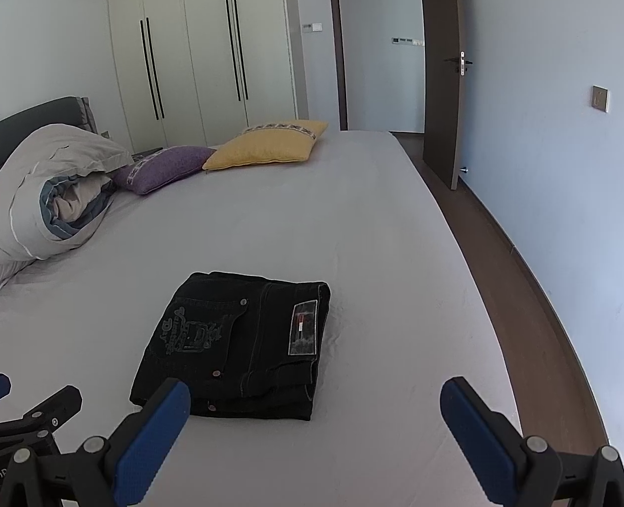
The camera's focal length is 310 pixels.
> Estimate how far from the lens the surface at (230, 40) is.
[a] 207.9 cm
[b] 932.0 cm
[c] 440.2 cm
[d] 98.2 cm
a
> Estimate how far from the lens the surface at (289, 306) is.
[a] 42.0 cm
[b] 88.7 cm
a
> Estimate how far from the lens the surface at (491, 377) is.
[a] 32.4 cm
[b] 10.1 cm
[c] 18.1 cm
a
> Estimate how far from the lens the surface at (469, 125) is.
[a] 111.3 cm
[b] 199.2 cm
b
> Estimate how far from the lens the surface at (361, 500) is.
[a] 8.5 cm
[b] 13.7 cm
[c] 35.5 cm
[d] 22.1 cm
d
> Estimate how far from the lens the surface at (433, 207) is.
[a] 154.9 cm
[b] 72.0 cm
b
